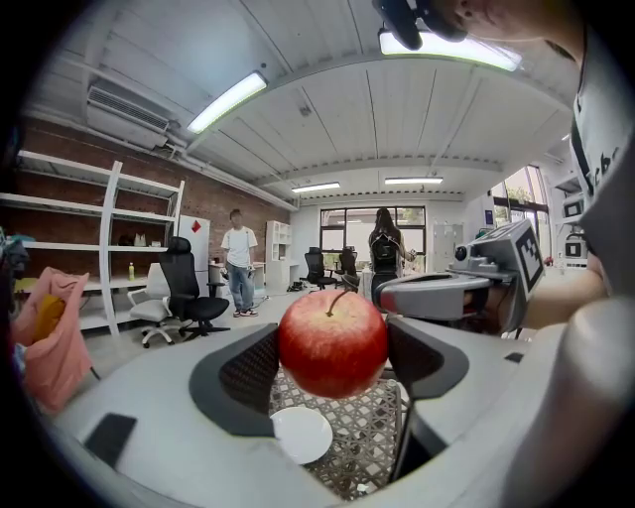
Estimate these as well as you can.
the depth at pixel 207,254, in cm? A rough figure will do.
I'd say 198 centimetres.

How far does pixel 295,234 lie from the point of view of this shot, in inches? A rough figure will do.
Around 187 inches.

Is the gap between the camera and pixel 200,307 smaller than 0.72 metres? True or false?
False.

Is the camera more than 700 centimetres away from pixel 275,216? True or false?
False.

